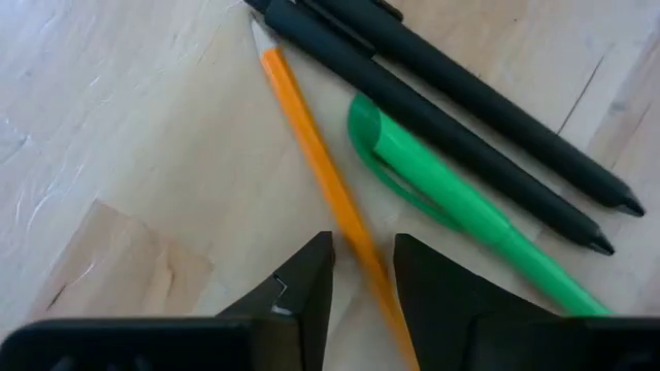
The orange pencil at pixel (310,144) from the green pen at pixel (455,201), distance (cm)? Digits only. 4.5
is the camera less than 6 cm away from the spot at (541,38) no
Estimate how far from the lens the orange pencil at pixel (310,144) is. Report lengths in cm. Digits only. 9.9
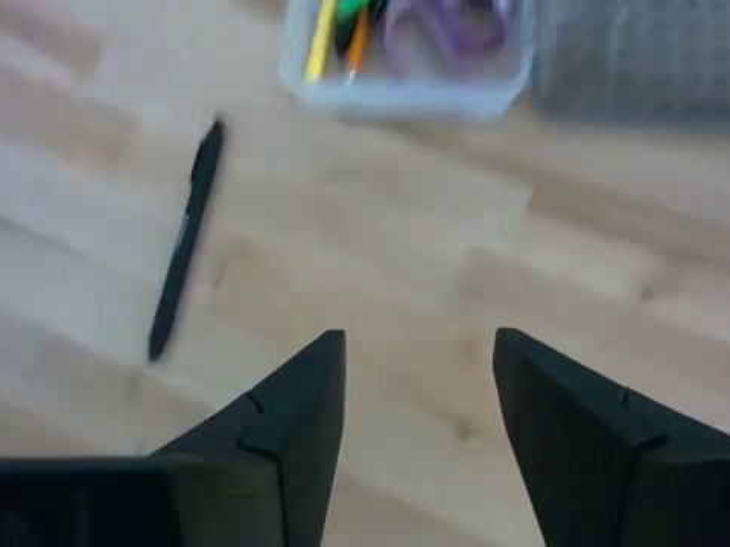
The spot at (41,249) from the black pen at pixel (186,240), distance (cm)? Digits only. 9.0
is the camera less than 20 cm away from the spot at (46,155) no
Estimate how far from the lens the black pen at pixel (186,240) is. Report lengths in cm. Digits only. 29.0
